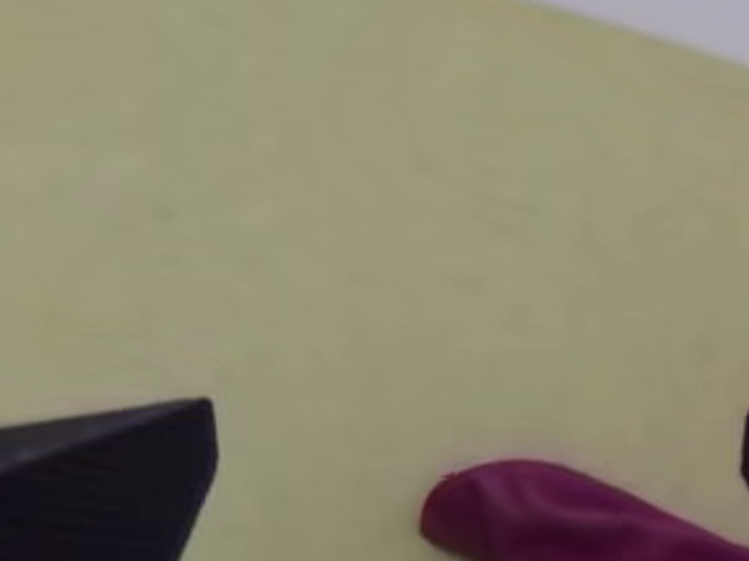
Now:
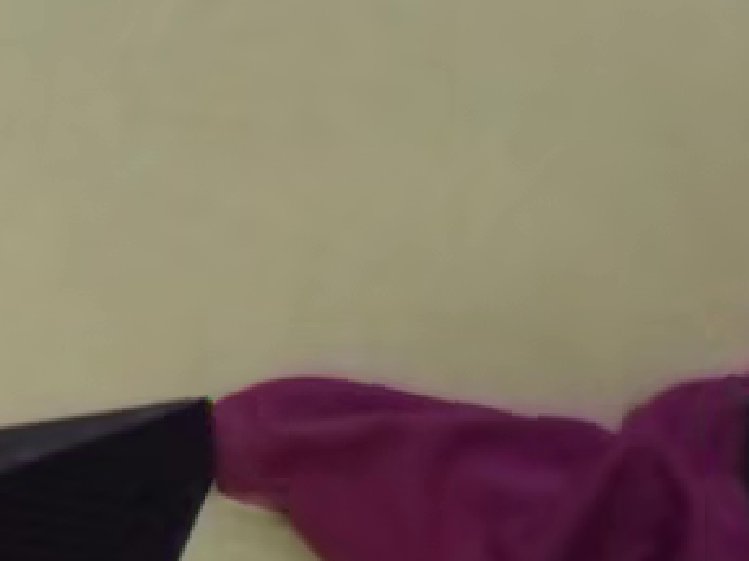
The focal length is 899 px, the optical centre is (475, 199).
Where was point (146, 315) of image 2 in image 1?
[406, 366]
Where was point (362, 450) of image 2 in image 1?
[605, 545]
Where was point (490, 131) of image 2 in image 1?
[740, 282]
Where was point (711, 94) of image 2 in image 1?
out of view
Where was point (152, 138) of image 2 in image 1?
[436, 200]
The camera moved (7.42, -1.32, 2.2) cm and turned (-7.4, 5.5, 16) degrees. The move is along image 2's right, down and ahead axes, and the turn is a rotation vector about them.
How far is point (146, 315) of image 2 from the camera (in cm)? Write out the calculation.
Same point in image 1: (406, 366)
Lens distortion: too large to triangulate
Depth by eye ~ 30.8 cm
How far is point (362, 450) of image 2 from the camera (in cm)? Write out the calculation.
Same point in image 1: (605, 545)
Lens distortion: too large to triangulate
Depth by eye ~ 26.8 cm
